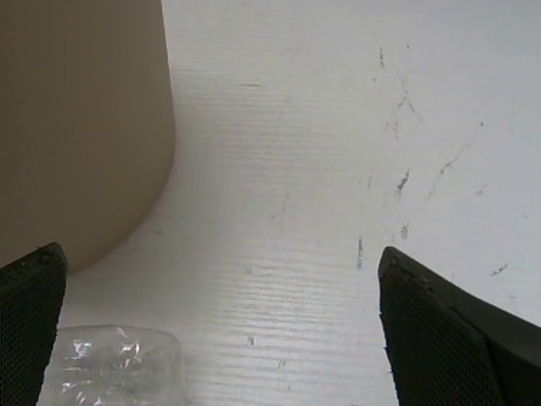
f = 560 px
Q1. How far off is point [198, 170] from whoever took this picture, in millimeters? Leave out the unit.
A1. 284

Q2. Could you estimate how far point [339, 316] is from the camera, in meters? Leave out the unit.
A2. 0.252

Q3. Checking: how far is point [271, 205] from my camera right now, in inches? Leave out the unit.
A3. 10.9

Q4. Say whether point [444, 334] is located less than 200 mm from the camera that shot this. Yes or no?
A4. yes

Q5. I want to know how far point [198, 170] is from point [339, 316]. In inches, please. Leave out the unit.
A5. 3.9

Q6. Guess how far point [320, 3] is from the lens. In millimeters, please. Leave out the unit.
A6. 337

